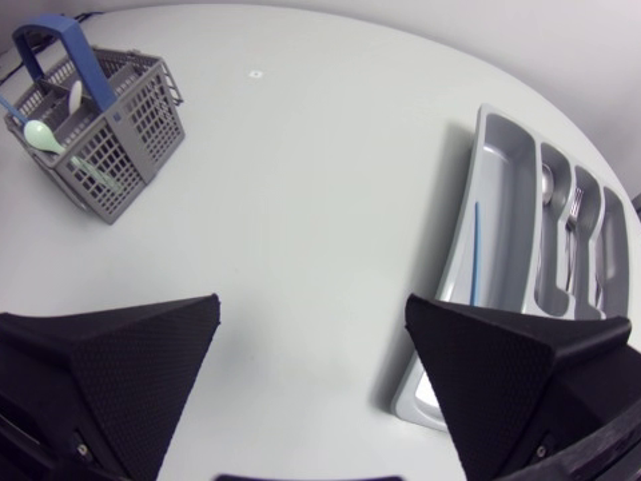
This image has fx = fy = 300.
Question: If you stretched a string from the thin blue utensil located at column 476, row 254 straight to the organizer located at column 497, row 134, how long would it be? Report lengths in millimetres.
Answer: Looks like 171 mm.

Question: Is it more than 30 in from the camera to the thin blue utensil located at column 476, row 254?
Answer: no

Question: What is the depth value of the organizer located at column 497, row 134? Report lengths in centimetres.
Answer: Looks like 33.0 cm.

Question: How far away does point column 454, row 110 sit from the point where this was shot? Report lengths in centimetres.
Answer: Looks like 38.4 cm.

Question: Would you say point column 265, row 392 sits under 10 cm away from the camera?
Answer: no

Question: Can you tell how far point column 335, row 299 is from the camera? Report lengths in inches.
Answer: Approximately 10.4 in.

